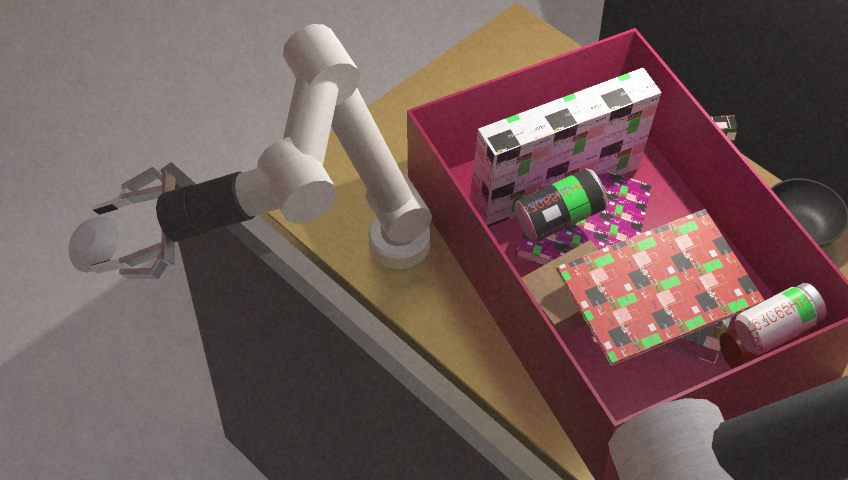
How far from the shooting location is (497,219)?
6.816 feet

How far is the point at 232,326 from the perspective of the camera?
2144 millimetres

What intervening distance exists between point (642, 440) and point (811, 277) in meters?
0.796

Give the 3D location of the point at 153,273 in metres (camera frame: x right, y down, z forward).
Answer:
(-0.335, 0.041, 1.662)

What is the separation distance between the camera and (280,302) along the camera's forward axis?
6.256 ft

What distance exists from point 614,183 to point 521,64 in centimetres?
32.2

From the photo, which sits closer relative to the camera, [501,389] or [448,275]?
[501,389]

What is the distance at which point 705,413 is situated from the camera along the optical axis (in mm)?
1198

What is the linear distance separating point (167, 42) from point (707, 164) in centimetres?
163.9

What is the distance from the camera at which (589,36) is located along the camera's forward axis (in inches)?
128.38

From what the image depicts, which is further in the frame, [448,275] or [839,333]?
[448,275]

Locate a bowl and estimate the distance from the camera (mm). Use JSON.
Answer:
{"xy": [814, 208], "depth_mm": 2097}

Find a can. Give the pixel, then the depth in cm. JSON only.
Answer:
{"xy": [561, 205], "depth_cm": 191.1}

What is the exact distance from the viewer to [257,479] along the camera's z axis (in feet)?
8.321

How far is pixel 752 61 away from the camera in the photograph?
245.6 cm

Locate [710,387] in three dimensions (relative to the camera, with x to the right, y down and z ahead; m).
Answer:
(0.369, 0.190, 1.729)

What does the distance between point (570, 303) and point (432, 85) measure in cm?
56.5

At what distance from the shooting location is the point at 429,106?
2017 mm

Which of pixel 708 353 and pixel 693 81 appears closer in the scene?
pixel 708 353
